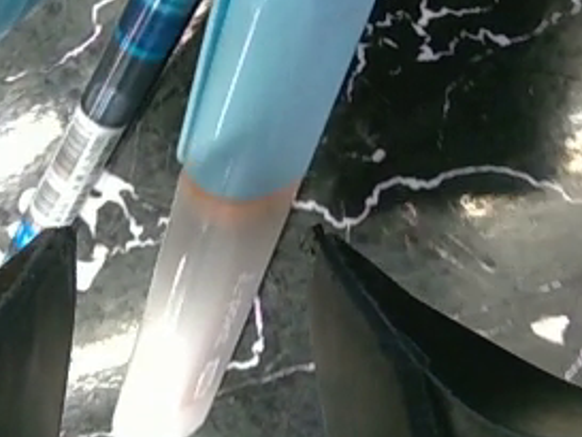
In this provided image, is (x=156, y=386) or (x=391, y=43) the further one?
(x=156, y=386)

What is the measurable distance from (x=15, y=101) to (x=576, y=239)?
0.106 meters

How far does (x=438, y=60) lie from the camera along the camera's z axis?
13.4 cm

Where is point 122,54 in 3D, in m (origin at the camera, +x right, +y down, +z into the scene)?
(-0.028, -0.028, 0.137)

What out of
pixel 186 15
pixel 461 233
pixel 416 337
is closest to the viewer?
pixel 416 337

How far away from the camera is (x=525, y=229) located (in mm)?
149

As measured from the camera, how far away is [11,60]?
0.502ft

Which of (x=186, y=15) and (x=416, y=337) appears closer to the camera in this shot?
(x=416, y=337)

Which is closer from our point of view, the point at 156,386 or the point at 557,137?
the point at 557,137

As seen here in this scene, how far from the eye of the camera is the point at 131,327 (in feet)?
0.622

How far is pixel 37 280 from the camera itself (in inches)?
4.54

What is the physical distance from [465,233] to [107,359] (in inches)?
3.62

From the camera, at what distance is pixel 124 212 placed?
16.9cm

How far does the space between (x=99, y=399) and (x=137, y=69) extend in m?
0.101

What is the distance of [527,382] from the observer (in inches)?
3.39

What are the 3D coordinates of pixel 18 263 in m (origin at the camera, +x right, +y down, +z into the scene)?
(-0.041, 0.007, 0.124)

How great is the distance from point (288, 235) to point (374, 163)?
2.4 cm

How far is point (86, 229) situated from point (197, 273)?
0.134 ft

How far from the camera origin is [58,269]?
0.423 ft

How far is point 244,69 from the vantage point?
4.72 inches

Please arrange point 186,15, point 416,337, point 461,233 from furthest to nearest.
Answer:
point 461,233 → point 186,15 → point 416,337

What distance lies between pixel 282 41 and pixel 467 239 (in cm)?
5.6

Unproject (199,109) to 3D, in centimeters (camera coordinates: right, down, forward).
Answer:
(-1.4, -1.7, 12.9)
